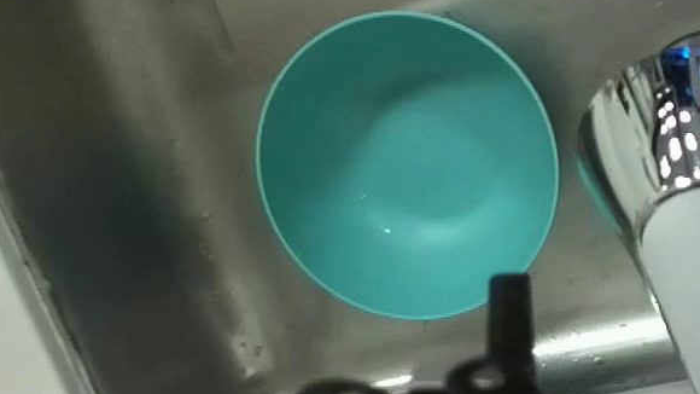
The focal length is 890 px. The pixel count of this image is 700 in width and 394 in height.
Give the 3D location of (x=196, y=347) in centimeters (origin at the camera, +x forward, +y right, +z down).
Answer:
(59.1, -9.6, 9.7)

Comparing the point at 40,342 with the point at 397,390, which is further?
the point at 397,390

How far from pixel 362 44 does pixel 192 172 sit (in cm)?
16.2

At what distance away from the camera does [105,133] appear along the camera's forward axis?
1.886 feet

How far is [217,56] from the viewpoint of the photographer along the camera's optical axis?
57.3 centimetres

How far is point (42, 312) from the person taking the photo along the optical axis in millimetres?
506

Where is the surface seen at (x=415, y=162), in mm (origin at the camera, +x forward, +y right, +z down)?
(542, 41, -21)

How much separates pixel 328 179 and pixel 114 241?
0.132 meters

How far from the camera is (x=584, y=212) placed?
525 mm

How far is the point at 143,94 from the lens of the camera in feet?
1.924

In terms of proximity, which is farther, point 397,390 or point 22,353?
point 397,390

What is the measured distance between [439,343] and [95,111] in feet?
0.835

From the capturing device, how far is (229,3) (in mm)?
561

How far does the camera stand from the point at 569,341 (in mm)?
538

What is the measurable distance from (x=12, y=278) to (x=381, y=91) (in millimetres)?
221

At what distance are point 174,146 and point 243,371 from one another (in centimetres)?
15.3

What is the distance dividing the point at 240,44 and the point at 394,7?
100 millimetres

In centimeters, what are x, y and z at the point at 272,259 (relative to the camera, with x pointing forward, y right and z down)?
(59.5, -4.9, 4.1)

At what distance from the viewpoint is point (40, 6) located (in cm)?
55.6

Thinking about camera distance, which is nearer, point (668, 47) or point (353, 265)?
point (668, 47)

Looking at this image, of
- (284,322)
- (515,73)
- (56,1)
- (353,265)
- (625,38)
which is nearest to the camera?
(515,73)

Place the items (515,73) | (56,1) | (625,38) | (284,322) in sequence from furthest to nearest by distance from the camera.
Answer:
1. (284,322)
2. (56,1)
3. (625,38)
4. (515,73)

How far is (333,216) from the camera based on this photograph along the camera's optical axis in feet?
1.776
